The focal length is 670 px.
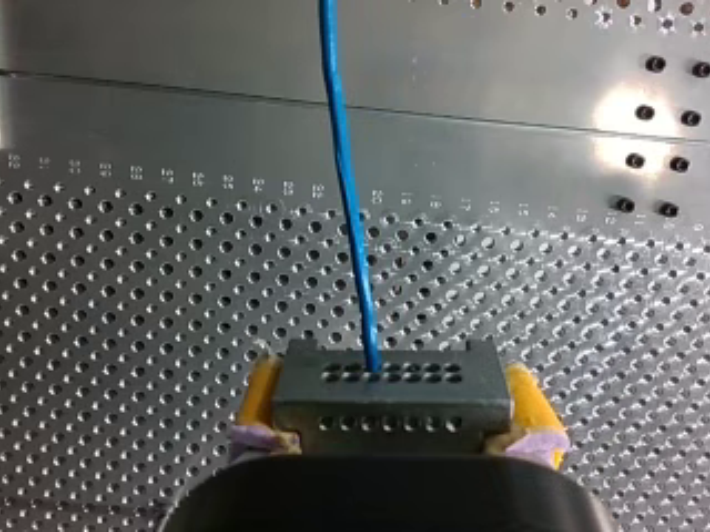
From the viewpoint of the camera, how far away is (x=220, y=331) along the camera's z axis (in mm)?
482

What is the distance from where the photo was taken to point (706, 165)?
437 mm

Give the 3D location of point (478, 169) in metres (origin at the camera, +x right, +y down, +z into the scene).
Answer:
(0.082, -0.064, 0.442)

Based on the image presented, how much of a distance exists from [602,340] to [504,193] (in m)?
0.131

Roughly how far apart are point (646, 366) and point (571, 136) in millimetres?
180

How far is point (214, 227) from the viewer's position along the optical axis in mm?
459

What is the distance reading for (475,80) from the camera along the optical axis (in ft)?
1.398

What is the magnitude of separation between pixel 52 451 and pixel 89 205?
0.640ft

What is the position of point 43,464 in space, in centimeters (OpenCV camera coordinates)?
(-23.6, 15.1, 51.5)

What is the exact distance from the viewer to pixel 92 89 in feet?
1.428

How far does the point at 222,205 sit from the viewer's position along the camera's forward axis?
1.490 feet

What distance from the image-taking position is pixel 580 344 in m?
0.476

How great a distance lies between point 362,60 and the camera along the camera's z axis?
425 mm

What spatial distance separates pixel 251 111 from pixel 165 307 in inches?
5.91

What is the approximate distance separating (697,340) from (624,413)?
2.97 inches

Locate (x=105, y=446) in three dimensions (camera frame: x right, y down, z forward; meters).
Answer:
(-0.187, 0.136, 0.509)

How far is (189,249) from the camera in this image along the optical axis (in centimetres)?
46.3

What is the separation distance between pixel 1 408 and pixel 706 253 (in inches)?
20.48
